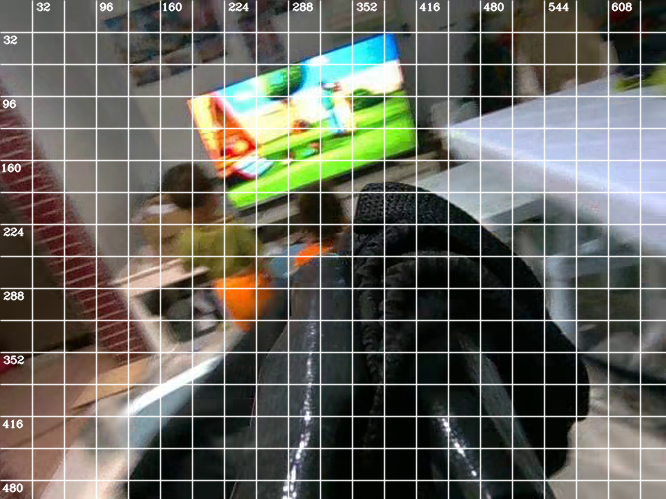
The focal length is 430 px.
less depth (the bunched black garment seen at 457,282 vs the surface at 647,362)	The bunched black garment seen at 457,282
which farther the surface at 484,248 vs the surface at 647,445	The surface at 647,445
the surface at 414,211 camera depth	0.075 m
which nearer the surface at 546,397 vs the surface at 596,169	The surface at 546,397
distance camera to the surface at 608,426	0.921 m
